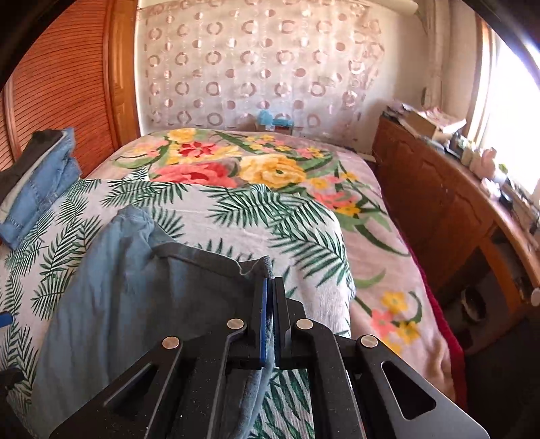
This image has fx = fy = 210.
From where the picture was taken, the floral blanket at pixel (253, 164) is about 0.911 meters away.
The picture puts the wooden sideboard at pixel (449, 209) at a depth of 0.958 meters.
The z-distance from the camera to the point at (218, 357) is 0.059 meters.
